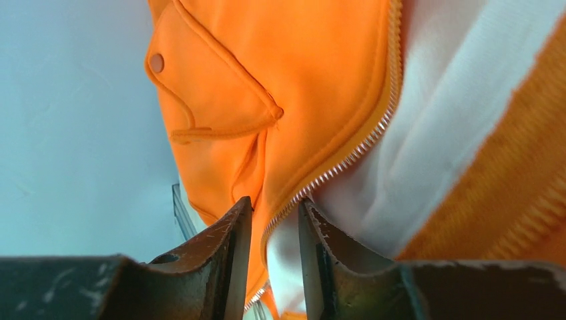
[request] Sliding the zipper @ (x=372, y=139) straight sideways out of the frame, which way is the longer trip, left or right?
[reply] Left
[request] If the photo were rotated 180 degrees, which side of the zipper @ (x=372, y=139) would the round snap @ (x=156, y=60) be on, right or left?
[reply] Right
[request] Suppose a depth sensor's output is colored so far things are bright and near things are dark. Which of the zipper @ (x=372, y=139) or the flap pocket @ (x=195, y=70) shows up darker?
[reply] The zipper
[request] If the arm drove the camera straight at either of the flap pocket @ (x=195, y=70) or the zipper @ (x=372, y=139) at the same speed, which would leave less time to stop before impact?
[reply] The zipper
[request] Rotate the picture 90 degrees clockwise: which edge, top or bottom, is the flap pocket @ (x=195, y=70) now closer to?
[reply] Top
